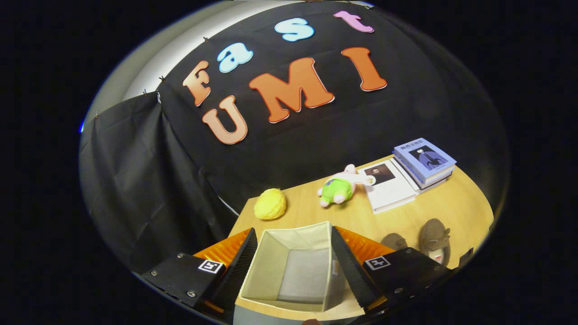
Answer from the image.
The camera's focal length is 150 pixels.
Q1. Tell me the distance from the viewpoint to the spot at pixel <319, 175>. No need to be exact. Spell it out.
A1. eighty-five centimetres

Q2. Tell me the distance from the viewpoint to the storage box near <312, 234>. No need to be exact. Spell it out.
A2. thirty-two centimetres

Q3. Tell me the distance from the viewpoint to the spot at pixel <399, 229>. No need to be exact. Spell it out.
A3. thirty-one centimetres

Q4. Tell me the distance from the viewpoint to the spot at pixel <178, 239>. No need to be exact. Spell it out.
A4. sixty-four centimetres

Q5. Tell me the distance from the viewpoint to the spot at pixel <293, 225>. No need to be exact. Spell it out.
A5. fifty-five centimetres

